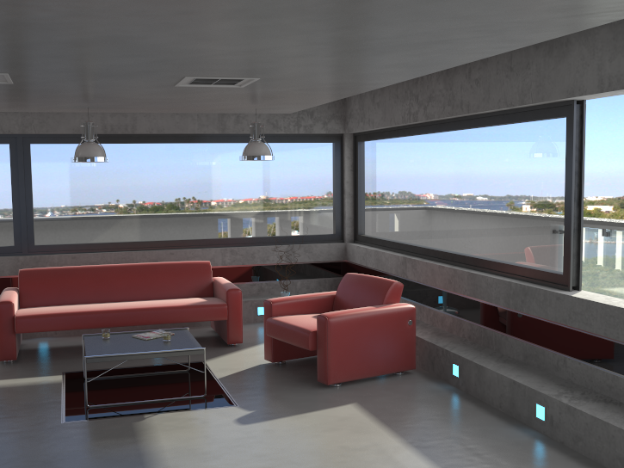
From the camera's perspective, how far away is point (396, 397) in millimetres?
6579

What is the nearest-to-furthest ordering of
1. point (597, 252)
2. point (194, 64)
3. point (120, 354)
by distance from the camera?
1. point (194, 64)
2. point (120, 354)
3. point (597, 252)

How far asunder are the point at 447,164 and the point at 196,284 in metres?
3.23

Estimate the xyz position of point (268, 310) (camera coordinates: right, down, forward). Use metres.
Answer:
(-0.44, 0.76, 7.62)

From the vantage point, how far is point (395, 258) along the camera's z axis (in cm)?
899

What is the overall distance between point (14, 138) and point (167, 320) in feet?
10.3

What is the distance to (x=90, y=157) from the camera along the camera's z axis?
7.76 metres

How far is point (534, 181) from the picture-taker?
262 inches

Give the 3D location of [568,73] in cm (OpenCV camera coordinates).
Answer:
(193, -121, 588)

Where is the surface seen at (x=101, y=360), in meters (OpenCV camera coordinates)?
(-1.76, 1.06, 6.26)

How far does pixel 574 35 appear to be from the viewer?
19.0 feet

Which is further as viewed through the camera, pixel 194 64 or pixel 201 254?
pixel 201 254

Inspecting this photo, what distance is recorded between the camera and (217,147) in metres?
10.0

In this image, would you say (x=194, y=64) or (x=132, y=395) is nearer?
(x=194, y=64)

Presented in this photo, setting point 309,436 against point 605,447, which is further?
point 309,436

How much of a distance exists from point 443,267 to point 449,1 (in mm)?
4831

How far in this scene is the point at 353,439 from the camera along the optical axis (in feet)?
18.2

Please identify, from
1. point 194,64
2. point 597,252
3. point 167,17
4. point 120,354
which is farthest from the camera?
point 597,252

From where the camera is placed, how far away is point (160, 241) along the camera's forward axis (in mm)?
9843

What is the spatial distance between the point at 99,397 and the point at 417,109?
4.44 meters

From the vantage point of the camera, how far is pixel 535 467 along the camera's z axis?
16.4 feet

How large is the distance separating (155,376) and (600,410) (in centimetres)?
402

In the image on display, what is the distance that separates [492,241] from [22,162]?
5676 millimetres
